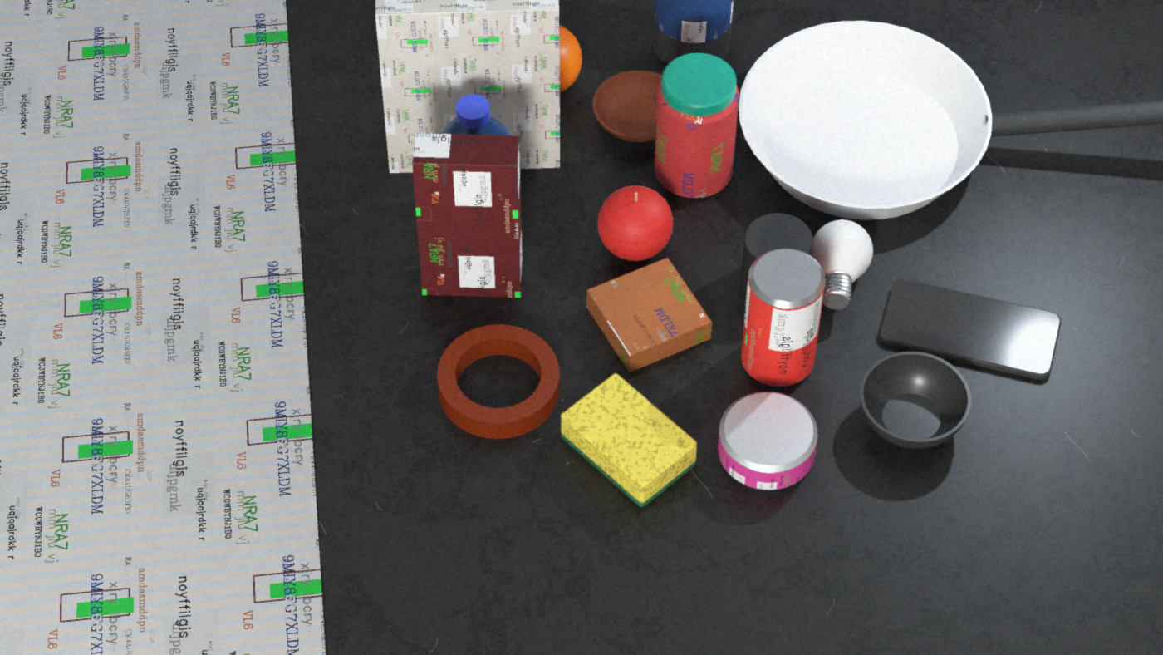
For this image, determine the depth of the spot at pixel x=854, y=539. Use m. approx. 2.07 m
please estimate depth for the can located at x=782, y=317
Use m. approx. 2.08 m
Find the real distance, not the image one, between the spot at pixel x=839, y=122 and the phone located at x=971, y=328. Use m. approx. 0.27 m
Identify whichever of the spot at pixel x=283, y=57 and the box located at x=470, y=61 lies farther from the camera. the spot at pixel x=283, y=57
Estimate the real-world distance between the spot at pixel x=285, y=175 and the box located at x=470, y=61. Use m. approx. 1.25 m
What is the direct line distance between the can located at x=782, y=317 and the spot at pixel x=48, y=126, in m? approx. 1.69 m
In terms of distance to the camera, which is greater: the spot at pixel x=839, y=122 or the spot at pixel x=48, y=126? the spot at pixel x=48, y=126
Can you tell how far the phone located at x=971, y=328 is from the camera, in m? approx. 2.20 m
